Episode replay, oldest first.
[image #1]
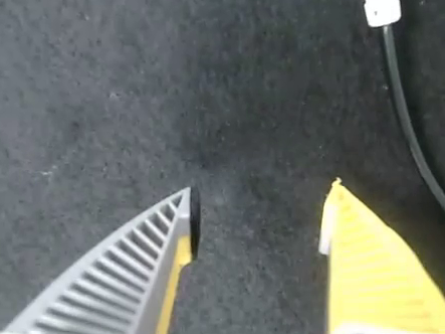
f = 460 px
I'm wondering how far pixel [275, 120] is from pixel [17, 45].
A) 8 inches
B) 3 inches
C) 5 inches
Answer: B
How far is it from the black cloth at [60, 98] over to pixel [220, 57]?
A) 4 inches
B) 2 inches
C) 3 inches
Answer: B
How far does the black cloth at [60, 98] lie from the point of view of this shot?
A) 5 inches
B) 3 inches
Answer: A
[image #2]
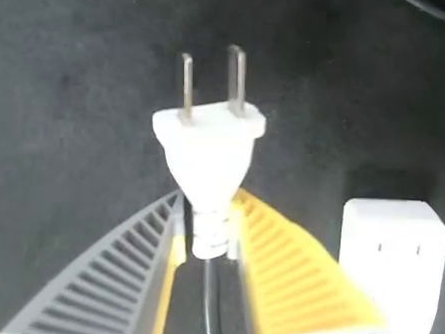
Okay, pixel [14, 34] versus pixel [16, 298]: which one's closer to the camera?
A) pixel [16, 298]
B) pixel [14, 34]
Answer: B
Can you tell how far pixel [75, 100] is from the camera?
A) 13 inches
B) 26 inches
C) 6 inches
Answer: C
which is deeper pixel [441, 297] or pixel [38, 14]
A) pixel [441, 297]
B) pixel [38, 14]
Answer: A
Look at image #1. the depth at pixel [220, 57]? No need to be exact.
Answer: 5 inches
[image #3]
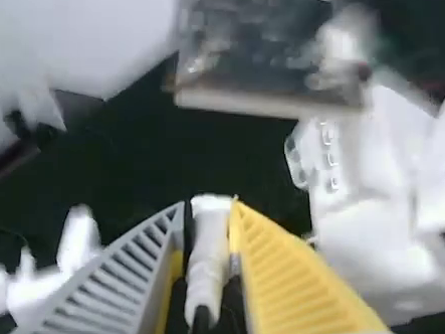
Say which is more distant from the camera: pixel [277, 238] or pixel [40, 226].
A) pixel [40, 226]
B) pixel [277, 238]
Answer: A
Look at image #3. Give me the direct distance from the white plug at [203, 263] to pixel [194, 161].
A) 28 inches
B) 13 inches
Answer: B
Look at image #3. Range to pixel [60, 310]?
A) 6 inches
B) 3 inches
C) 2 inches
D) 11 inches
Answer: B
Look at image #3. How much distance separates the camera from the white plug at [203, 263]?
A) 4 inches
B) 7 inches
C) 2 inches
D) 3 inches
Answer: A
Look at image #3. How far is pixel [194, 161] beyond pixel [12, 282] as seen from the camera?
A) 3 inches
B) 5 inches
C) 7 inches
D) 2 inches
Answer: A
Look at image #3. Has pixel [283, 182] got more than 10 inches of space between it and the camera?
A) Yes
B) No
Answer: A
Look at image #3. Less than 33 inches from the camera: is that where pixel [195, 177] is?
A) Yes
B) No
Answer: A
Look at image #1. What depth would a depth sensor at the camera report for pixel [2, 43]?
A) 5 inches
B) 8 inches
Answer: A
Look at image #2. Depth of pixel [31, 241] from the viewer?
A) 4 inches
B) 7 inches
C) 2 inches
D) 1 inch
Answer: B
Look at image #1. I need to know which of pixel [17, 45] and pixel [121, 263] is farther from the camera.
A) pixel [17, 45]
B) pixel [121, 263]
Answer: A
